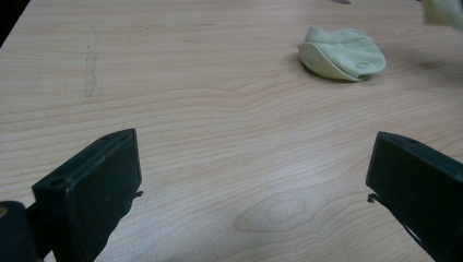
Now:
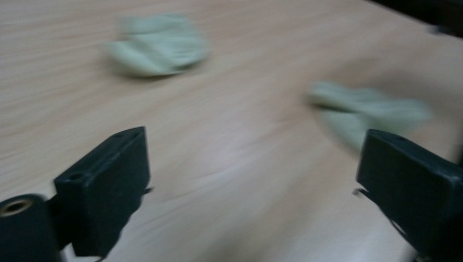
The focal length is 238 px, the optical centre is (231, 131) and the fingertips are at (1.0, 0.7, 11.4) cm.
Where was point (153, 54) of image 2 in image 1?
[337, 60]
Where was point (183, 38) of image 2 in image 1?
[366, 53]
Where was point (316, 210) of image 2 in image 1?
out of view
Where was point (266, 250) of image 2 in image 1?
out of view
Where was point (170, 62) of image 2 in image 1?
[353, 70]
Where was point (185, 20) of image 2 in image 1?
[369, 37]
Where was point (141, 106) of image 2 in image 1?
[329, 100]
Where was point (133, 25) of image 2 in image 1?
[316, 36]
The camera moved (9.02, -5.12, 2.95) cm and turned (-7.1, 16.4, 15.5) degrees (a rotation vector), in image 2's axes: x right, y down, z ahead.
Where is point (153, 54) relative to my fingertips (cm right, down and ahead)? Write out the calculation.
Match in image 1: (337, 60)
Lens distortion: small
Without the rotation = (337, 60) rotated by (7.1, -16.4, -15.5) degrees = (241, 16)
Shift in x = 241 − 153 = 88 px
Pixels from centre = 241 − 231 = 10 px
Depth = (focal length × move right − pixels from centre × move ahead) / shift = (238 × 9.02 − 10 × 2.95) / 88 = (2146.76 − 29.5) / 88 = 2117.26 / 88 = 24.1 cm
Right of the camera = (x − centre x) × depth / focal length = (153 − 231) × 24.1 / 238 = -7.9 cm
Down from the camera = (y − centre y) × depth / focal length = (54 − 131) × 24.1 / 238 = -7.8 cm
From the fingertips = (right, down, depth) − fingertips = (-7.9, -7.8, 24.1) − (1.0, 0.7, 11.4) = (-8.9, -8.5, 12.7) cm
Would the fingertips close on that exact spot? no
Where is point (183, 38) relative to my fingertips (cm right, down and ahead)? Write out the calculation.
Match in image 1: (366, 53)
Lens distortion: small
Without the rotation = (366, 53) rotated by (7.1, -16.4, -15.5) degrees = (265, 5)
Shift in x = 265 − 183 = 82 px
Pixels from centre = 265 − 231 = 34 px
Depth = (focal length × move right − pixels from centre × move ahead) / shift = (238 × 9.02 − 34 × 2.95) / 82 = (2146.76 − 100.3) / 82 = 2046.46 / 82 = 25.0 cm
Right of the camera = (x − centre x) × depth / focal length = (183 − 231) × 25.0 / 238 = -5.0 cm
Down from the camera = (y − centre y) × depth / focal length = (38 − 131) × 25.0 / 238 = -9.8 cm
From the fingertips = (right, down, depth) − fingertips = (-5.0, -9.8, 25.0) − (1.0, 0.7, 11.4) = (-6.0, -10.5, 13.6) cm
Would the fingertips close on that exact spot? no
